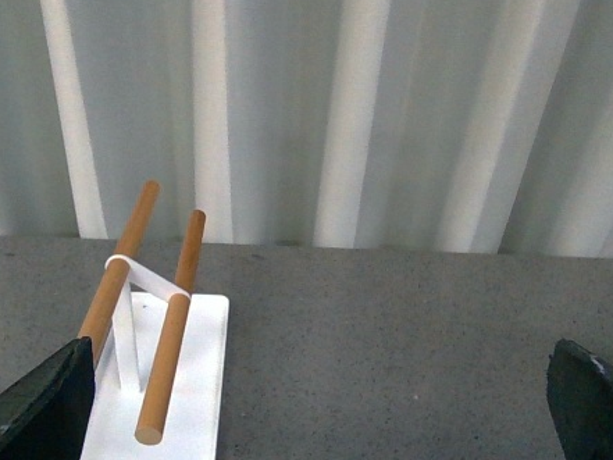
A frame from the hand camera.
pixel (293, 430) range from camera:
437 millimetres
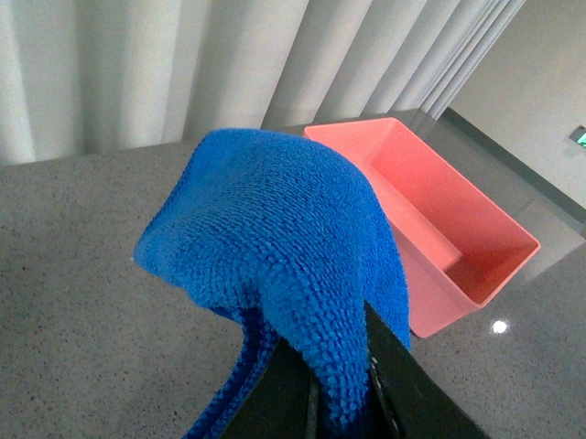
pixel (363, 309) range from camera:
79 millimetres
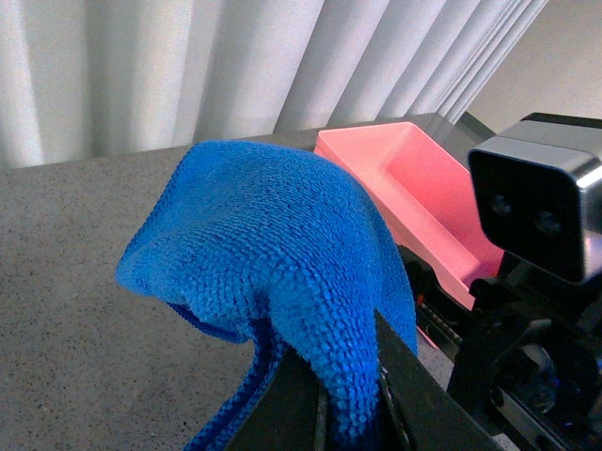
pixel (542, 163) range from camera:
116 millimetres
